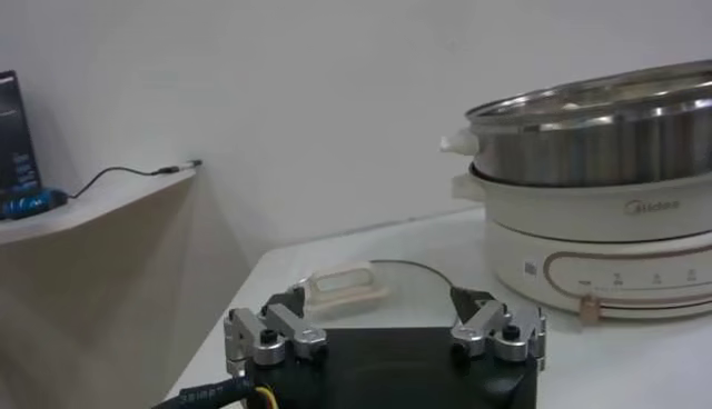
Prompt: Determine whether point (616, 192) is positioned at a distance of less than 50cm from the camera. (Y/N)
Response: Y

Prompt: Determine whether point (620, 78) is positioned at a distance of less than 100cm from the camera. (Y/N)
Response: Y

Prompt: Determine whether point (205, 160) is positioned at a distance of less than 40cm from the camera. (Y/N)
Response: N

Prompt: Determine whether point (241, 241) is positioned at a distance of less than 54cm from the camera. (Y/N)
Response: N

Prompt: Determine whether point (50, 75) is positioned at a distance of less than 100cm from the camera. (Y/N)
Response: Y

